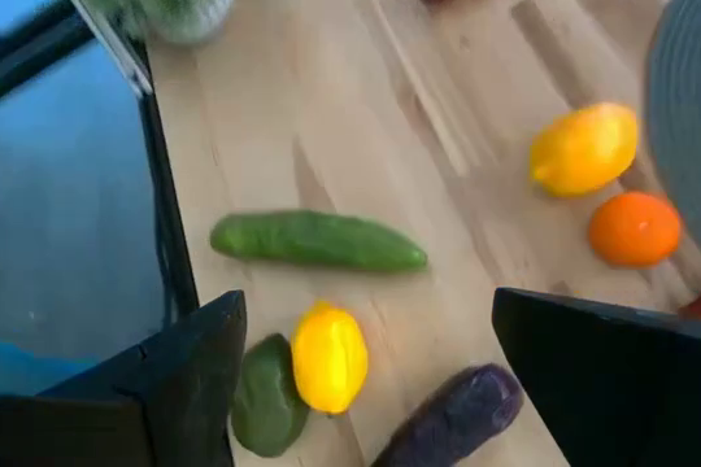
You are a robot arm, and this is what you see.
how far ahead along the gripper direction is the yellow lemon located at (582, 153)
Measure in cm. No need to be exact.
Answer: Approx. 14 centimetres.
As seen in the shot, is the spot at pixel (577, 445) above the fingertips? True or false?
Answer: False.
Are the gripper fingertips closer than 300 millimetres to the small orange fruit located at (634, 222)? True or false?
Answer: true
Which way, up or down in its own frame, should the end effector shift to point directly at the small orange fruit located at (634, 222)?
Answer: Down.
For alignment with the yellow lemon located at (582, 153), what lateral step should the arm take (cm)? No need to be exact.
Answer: 13 centimetres right.
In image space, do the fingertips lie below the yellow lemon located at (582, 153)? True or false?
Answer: True.
